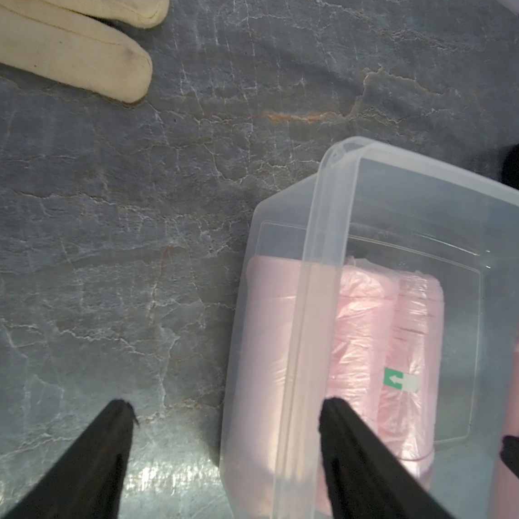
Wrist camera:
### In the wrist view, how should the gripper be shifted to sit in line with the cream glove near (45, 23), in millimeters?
left 88 mm, then up 111 mm

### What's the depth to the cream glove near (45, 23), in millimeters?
154 mm

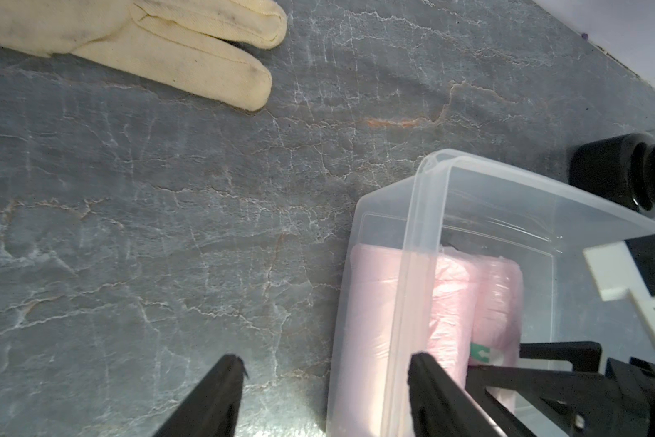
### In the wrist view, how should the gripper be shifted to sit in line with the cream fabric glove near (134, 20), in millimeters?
left 104 mm, then up 107 mm

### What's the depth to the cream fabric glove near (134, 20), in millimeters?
156 mm

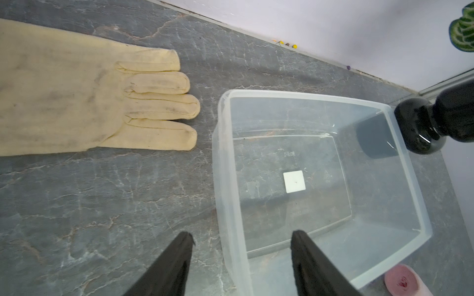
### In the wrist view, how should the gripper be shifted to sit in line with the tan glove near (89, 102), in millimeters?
left 164 mm, then up 46 mm

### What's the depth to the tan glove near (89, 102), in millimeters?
182 mm

